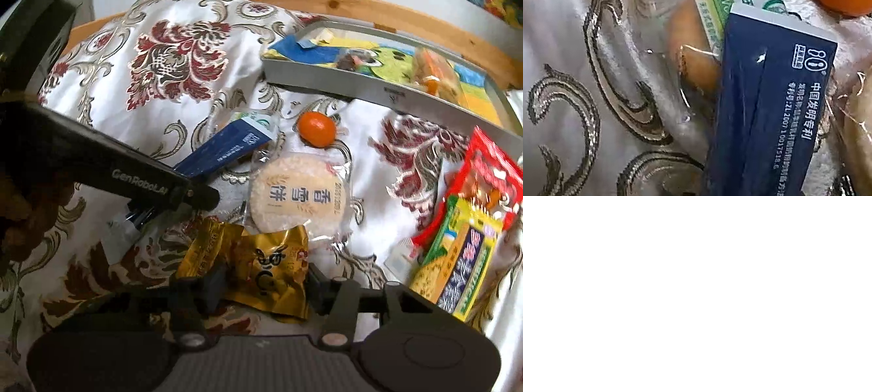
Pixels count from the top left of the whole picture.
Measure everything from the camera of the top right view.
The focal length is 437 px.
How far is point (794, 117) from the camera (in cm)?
14.4
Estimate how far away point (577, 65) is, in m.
0.16
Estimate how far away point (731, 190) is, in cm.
13.3
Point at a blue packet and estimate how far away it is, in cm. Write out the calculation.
Pixel: (767, 105)
Edges: (707, 159), (803, 182)
Size in pixels = sqrt((803 - 707)^2 + (182 - 159)^2) = 99 px
Real size: about 3.1 cm
Depth = focal length * real size / size in pixels = 437 * 3.1 / 99 = 13.7 cm
